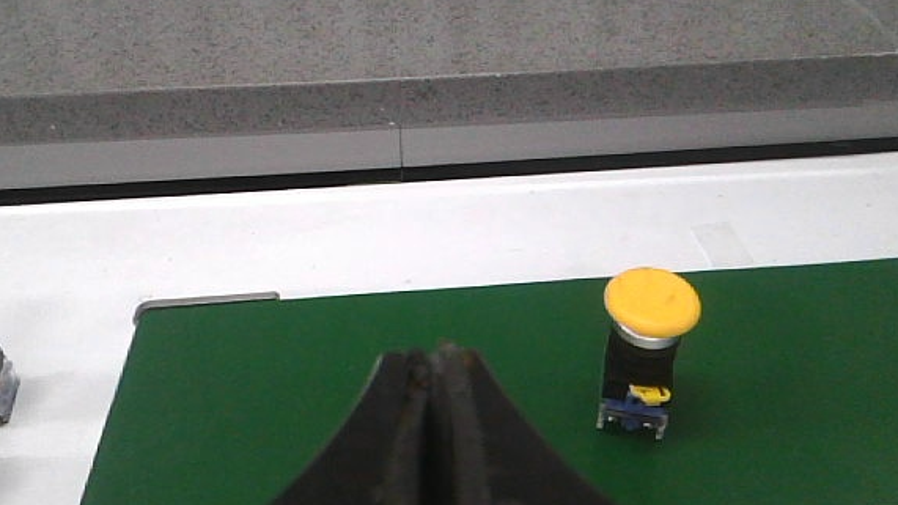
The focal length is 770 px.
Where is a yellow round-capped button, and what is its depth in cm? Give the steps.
Location: (648, 299)
Edge pixels: (604, 302), (700, 302)
Size in the image = 700 - 604 = 96 px
Physical size ~ 3.9 cm
Depth = focal length * physical size / size in the image = 770 * 3.9 / 96 = 31.3 cm
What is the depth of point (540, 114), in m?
0.59
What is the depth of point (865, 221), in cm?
57.4
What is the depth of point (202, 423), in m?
0.37
